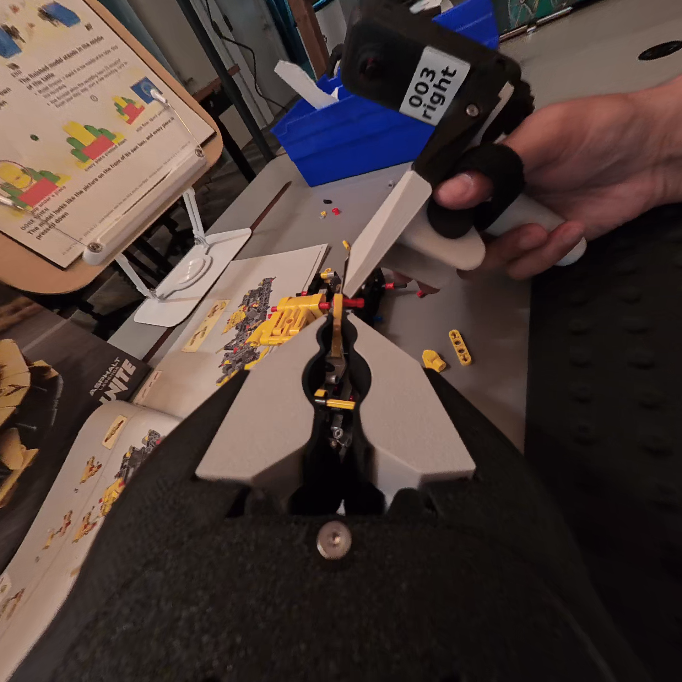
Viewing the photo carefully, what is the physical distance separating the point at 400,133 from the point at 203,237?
0.38 m

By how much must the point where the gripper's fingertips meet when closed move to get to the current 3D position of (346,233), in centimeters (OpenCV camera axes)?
(0.7, -12.7, 22.4)

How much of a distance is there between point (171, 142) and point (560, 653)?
53.6 cm

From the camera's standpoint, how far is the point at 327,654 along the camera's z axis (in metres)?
0.04

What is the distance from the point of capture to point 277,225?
0.49m

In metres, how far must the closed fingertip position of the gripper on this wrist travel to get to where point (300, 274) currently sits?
0.23

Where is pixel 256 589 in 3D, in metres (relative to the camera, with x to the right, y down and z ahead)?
(-0.013, 0.038, 0.044)

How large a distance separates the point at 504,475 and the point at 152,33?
515.7 centimetres

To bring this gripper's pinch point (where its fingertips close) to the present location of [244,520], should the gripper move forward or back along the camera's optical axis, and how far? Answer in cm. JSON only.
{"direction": "back", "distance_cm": 10.1}

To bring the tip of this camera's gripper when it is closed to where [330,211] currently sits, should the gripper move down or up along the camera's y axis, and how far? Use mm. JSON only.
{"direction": "up", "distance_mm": 183}

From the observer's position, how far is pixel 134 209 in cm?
34.5

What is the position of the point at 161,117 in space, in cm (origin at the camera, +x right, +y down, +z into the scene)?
(-24.2, -30.1, 38.6)

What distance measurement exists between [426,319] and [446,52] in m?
0.17

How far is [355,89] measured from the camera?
0.642 feet

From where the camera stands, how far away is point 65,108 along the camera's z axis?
1.079 feet

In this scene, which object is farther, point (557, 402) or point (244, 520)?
point (557, 402)

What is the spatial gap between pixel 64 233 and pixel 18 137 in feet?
0.34

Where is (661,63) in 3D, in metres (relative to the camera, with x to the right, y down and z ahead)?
(0.346, -0.299, 0.309)

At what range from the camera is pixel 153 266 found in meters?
2.26

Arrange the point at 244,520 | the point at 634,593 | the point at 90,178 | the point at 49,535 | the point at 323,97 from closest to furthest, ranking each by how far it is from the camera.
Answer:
the point at 244,520
the point at 634,593
the point at 49,535
the point at 90,178
the point at 323,97

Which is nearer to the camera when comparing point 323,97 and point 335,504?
point 335,504

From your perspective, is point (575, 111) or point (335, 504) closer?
point (575, 111)

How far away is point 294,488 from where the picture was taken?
74 millimetres

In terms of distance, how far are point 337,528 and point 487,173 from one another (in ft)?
0.52

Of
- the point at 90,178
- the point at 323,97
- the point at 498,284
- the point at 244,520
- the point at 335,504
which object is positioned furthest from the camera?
the point at 323,97

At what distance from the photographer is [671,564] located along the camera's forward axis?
0.10 metres

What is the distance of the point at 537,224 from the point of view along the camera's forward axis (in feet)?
0.55
